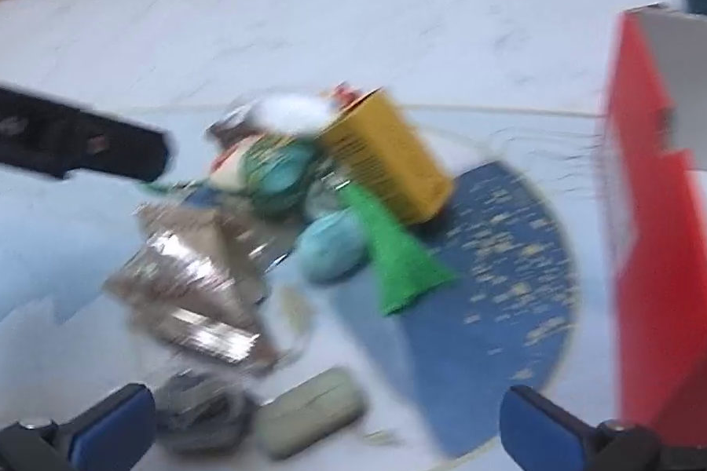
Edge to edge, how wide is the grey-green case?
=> 27 mm
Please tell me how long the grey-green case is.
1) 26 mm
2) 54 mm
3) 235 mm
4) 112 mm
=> 2
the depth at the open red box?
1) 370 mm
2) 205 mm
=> 2
